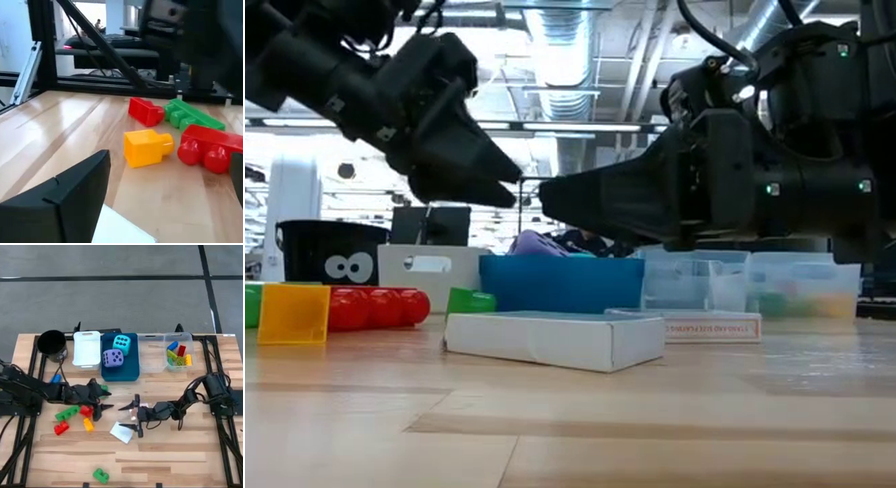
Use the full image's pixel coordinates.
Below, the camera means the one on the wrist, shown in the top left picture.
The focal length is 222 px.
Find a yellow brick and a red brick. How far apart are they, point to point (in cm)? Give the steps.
Yellow brick: at (146, 146), depth ≈ 24.6 cm
Red brick: at (222, 146), depth ≈ 24.3 cm
Difference in the image plane ≈ 8.4 cm
Depth difference = 24.6 − 24.3 = 0.3 cm
Total distance = √(difference in the image plane² + depth difference²) = √(8.4² + 0.3²) = 8.4 cm
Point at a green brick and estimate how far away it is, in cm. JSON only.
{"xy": [193, 116], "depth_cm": 32.9}
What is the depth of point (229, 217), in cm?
19.2
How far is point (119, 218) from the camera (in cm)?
15.9
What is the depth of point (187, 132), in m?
0.269
